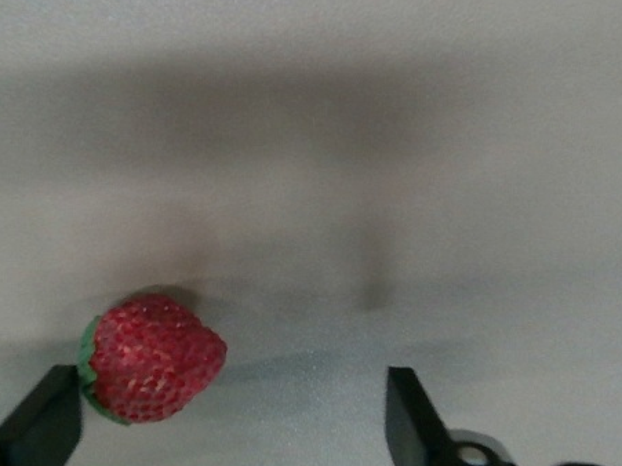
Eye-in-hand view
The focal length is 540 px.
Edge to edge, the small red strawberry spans 3.3 centimetres.
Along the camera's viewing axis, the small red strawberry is 13.2 centimetres out.
